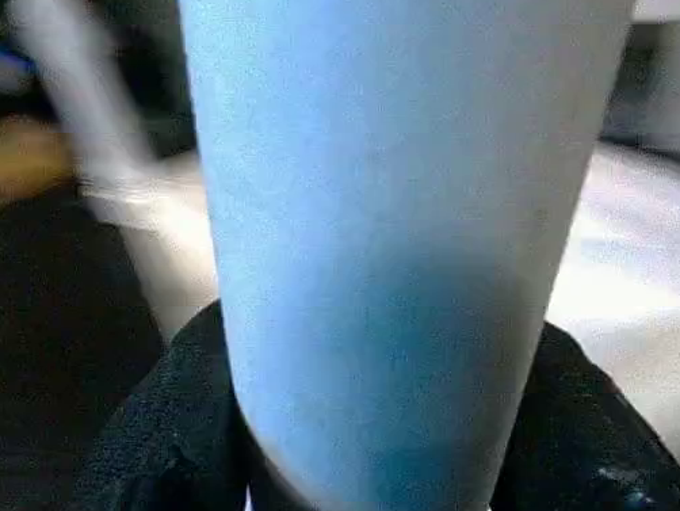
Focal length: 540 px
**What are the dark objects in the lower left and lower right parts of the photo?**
They are the black fingers of the gripper.

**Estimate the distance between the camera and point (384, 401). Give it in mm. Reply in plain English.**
The photo places point (384, 401) at a depth of 61 mm.

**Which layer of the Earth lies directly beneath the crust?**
The mantle lies directly beneath the Earth's crust.

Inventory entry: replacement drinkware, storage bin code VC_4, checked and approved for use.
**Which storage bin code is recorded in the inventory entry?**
The recorded storage bin code is VC_4.

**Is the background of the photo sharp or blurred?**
Blurred

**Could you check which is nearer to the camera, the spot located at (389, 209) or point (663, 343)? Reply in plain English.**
Of the two, the spot located at (389, 209) and point (663, 343), the one nearest the camera is the spot located at (389, 209).

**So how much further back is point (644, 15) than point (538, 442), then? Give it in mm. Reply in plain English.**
Point (644, 15) sits deeper in the scene than point (538, 442), by 602 mm.

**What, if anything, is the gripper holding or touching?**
The gripper is holding a pale blue, cup-like object with tapering sides.

